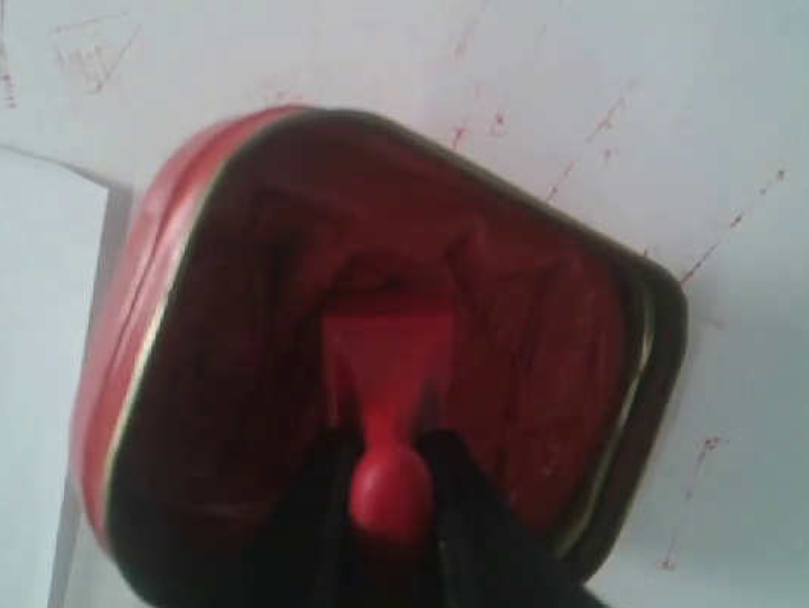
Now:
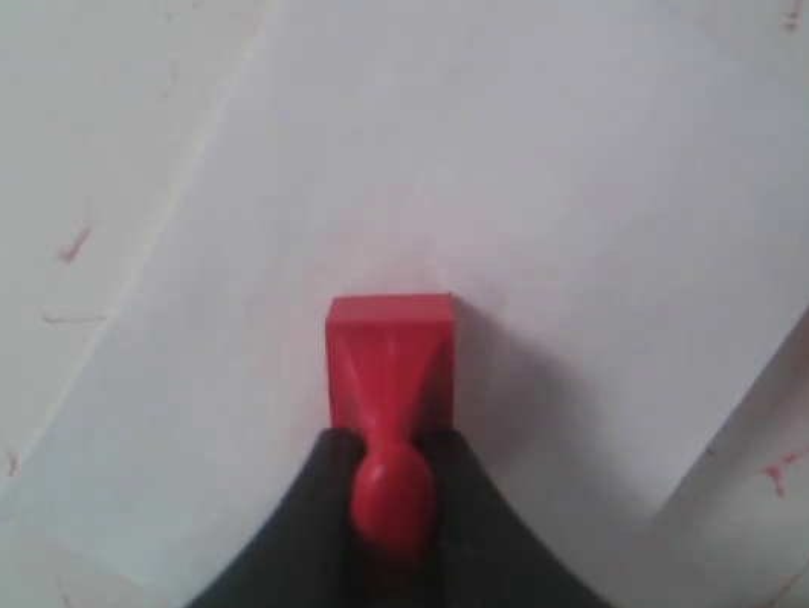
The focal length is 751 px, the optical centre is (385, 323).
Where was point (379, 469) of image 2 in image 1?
moved
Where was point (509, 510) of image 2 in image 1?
on the gripper
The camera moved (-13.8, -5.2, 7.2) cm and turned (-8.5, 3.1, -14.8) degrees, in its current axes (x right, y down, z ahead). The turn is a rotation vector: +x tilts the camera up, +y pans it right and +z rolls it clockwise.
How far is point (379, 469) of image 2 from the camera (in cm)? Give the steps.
Same point in image 1: it moved, so can't triangulate
Depth by eye ≈ 9.6 cm
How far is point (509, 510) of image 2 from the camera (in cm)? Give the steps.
Same point in image 1: it moves with the camera, so can't triangulate
Depth by eye ≈ 9.2 cm
